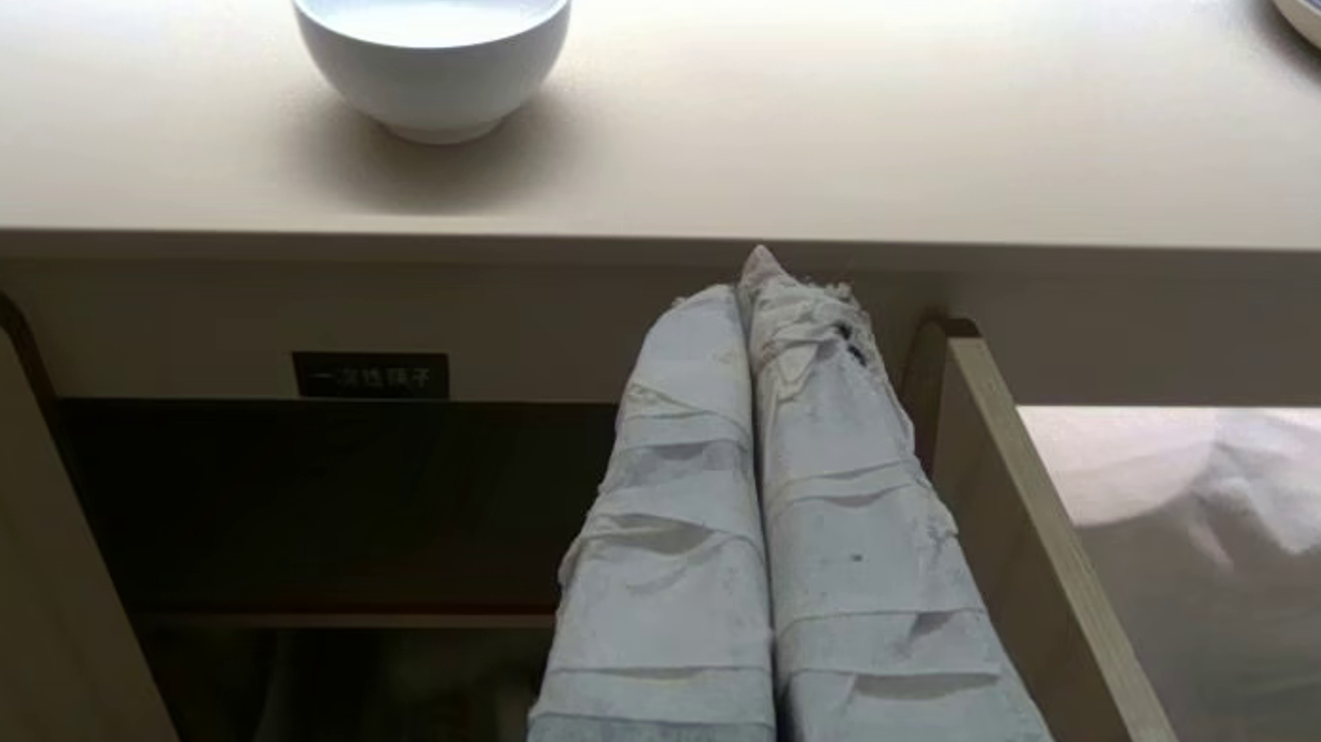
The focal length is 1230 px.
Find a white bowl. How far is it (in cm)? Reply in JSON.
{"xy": [435, 2], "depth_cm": 55.9}
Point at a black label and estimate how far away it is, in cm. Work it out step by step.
Location: (333, 372)
Edges: (297, 376), (448, 376)
Span in pixels = 448 - 297 = 151 px
Real span ≈ 6.9 cm
Depth = focal length · real span / span in pixels = 1230 · 6.9 / 151 = 56.2 cm
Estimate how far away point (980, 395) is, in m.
0.501
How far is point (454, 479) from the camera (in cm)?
97.2
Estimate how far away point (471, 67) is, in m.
0.481
